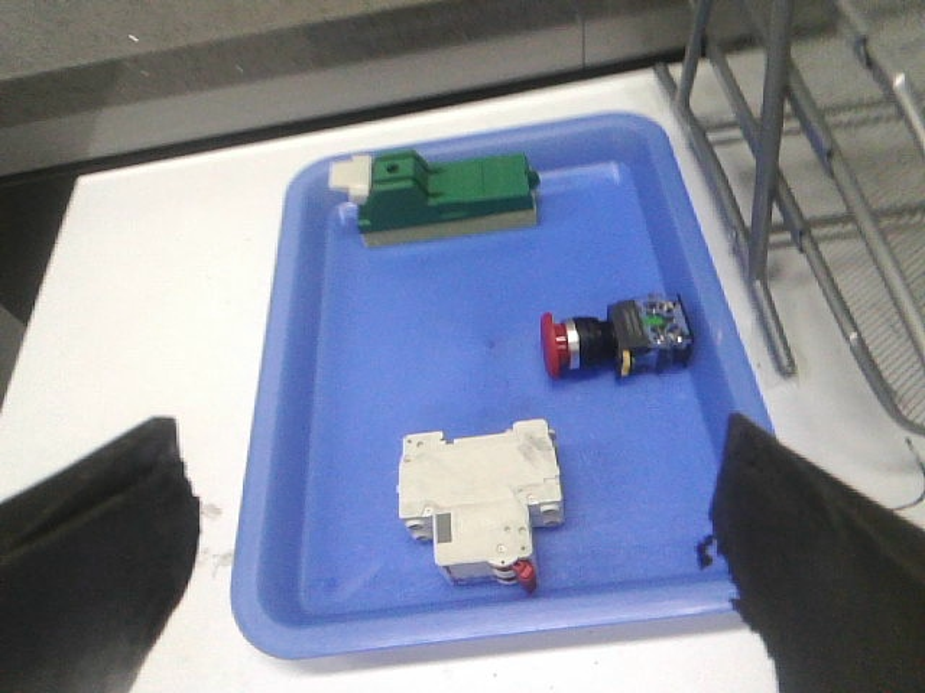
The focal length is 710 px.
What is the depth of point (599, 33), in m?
0.53
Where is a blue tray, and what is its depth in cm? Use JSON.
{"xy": [412, 338], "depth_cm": 43.0}
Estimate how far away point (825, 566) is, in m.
0.07
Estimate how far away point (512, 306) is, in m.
0.43
